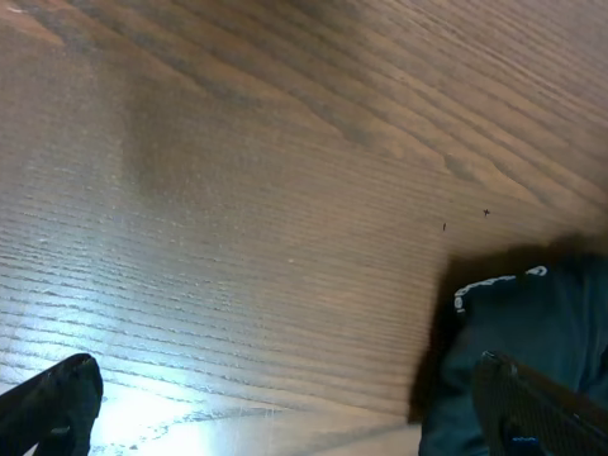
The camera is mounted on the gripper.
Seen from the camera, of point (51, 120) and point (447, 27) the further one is point (447, 27).
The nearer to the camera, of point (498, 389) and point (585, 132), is point (498, 389).
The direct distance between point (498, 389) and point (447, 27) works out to 26.5 centimeters.
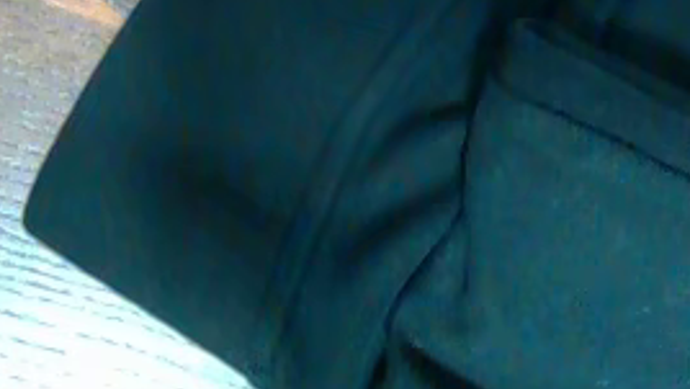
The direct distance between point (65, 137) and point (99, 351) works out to 5.3 centimeters.
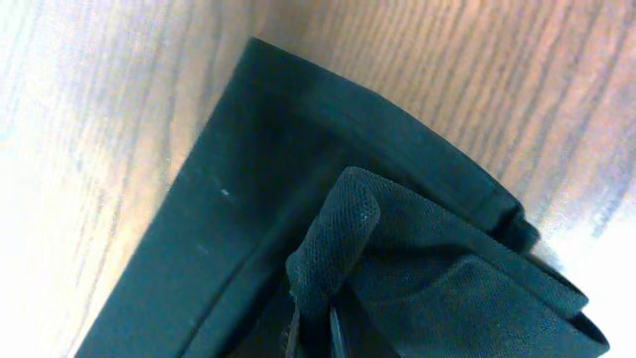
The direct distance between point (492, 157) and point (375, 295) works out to 7.0 centimeters.
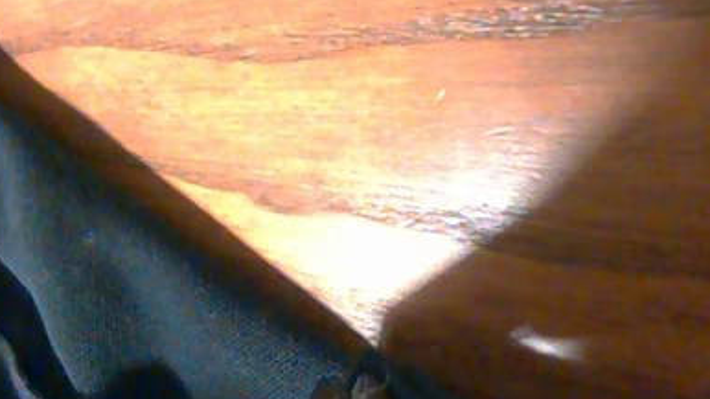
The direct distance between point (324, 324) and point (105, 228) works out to 4.9 centimeters.
